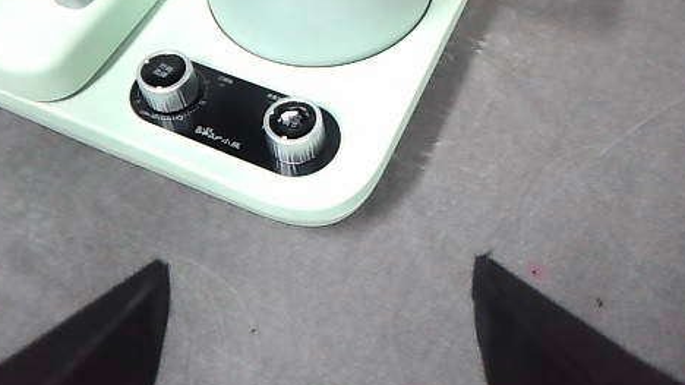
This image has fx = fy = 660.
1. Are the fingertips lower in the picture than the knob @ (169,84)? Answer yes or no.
Yes
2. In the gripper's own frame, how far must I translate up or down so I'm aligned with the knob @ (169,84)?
Down 4.5 cm
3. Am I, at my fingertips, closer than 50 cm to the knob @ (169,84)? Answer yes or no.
Yes
